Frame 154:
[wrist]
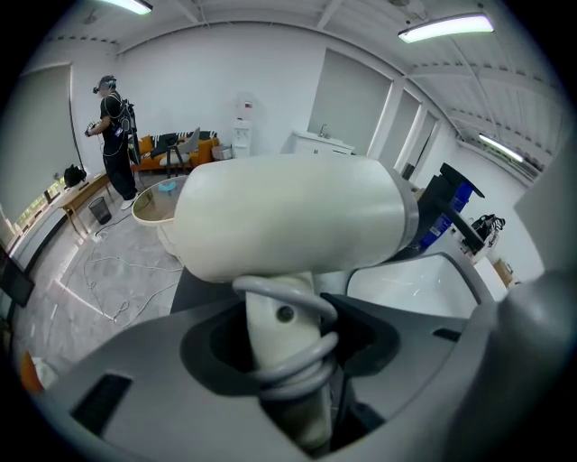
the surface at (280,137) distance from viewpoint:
6.9 feet
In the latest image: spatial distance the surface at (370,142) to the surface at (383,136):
1.1 feet
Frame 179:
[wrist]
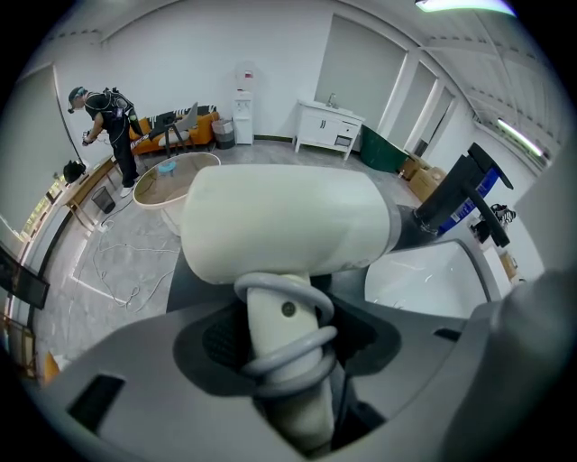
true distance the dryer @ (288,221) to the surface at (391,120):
11.2 feet
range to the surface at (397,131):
6.7 feet
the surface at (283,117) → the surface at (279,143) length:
1.4 feet
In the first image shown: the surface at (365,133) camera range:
7.2 feet
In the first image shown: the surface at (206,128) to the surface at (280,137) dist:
4.3 feet
